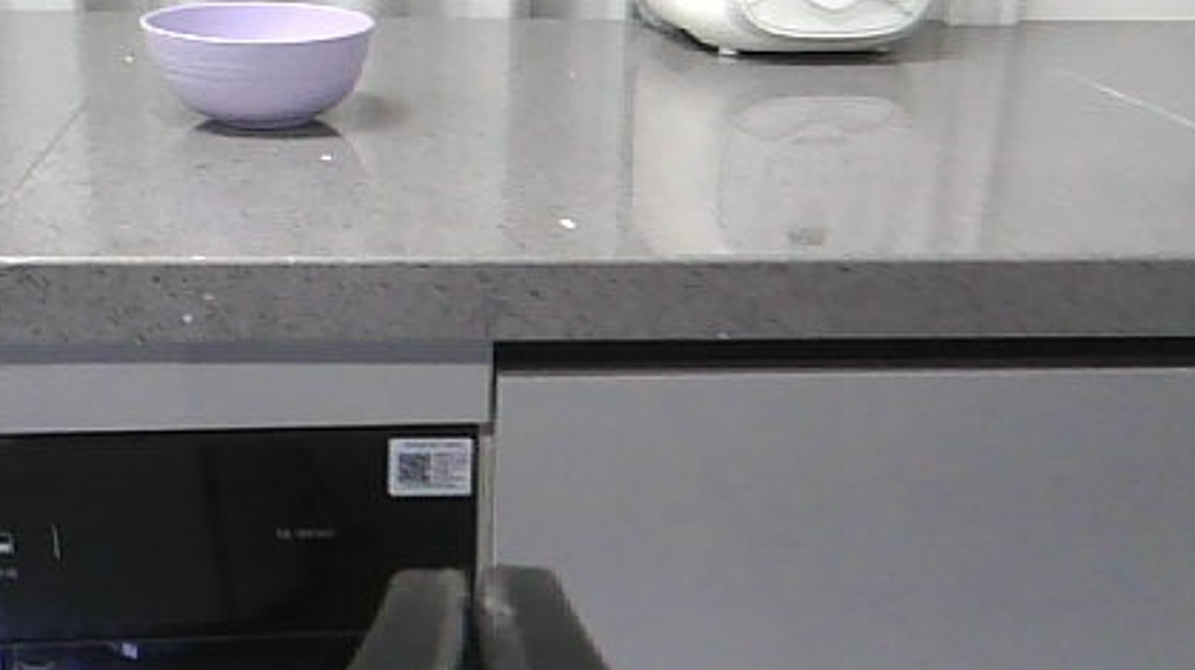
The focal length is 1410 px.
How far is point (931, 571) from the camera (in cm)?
71.1
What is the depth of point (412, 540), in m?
0.686
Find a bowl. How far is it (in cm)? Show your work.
Pixel: (255, 64)
Endpoints: (155, 64), (360, 64)
Size in the image = 360 - 155 = 205 px
Physical size ~ 11.5 cm
Depth = focal length * physical size / size in the image = 1410 * 11.5 / 205 = 79.1 cm
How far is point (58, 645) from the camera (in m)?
0.688
